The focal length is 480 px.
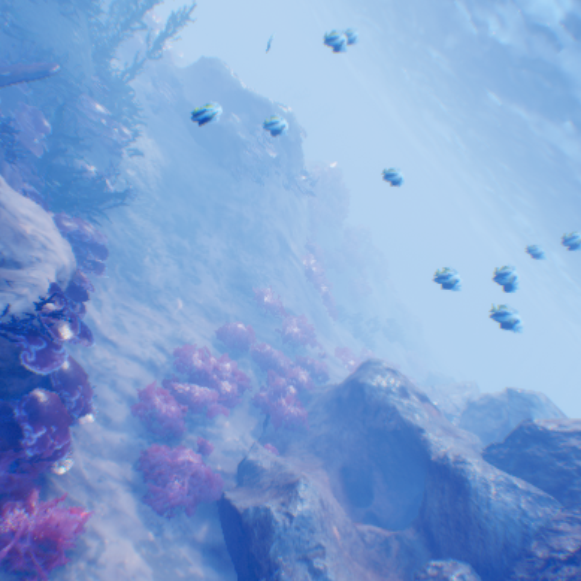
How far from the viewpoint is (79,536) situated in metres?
6.95

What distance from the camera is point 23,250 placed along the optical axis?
23.5ft

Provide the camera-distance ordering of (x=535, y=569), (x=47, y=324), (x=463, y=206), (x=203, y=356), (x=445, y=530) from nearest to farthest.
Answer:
(x=47, y=324) → (x=535, y=569) → (x=445, y=530) → (x=203, y=356) → (x=463, y=206)

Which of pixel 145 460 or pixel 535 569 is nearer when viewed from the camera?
pixel 535 569

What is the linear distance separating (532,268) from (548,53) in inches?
1432

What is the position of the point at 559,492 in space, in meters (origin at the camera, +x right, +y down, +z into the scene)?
(4.68, 3.54, 8.83)

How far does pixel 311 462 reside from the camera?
469 inches

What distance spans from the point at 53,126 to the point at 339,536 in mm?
12026

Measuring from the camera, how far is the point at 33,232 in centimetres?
757

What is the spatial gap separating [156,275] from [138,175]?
3.98 metres

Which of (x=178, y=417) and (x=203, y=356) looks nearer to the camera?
(x=178, y=417)

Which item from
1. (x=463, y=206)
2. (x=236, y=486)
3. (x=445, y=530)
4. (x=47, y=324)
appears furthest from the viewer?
(x=463, y=206)

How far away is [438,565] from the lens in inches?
315

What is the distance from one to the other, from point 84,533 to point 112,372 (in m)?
4.29

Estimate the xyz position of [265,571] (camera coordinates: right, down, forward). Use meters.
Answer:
(-0.44, 4.50, 7.73)

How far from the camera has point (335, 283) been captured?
31226 mm

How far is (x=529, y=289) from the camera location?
203ft

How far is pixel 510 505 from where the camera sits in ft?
27.8

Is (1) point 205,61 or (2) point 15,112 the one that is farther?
(1) point 205,61

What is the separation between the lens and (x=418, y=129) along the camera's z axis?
48144mm

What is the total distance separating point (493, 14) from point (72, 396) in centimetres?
1953

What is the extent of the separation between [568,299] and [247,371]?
40.4m

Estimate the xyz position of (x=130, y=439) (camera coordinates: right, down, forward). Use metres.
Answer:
(-3.36, 3.10, 9.78)
